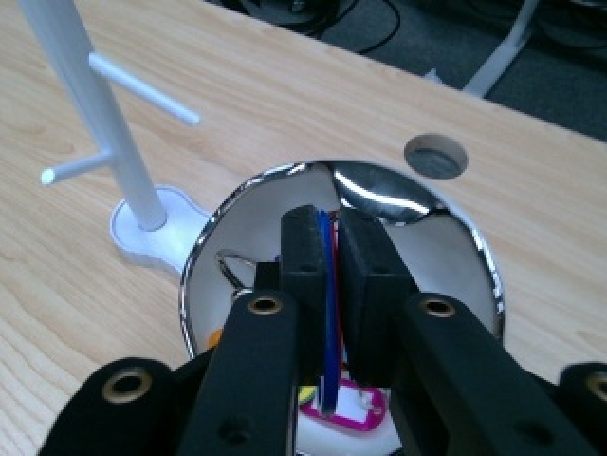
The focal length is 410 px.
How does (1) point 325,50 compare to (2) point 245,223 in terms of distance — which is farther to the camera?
(1) point 325,50

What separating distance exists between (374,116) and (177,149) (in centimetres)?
16.8

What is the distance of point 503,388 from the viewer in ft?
0.17

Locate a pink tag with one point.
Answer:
(346, 415)

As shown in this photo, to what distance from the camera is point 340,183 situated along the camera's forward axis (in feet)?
0.56

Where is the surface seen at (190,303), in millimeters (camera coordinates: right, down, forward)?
(-47, 31, 172)

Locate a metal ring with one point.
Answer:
(236, 265)

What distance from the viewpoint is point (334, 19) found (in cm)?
155.1

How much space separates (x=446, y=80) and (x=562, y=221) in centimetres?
121.1

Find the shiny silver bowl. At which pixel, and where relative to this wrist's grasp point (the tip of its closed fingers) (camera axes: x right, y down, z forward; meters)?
[452,236], offset (0.052, -0.003, 0.050)

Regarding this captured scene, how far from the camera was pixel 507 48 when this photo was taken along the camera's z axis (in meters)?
1.39

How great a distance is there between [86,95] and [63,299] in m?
0.14

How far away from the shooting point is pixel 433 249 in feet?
0.54

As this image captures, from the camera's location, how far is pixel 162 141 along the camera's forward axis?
34.3 cm

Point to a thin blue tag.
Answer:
(332, 322)

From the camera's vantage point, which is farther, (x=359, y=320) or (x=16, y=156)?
(x=16, y=156)

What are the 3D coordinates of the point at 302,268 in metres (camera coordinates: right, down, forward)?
(0.000, 0.008, 0.082)

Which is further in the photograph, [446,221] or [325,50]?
[325,50]

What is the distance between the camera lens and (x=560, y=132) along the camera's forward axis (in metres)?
0.34

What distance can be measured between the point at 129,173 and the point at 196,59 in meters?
0.22

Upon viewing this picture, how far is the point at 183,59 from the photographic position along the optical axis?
1.323 feet
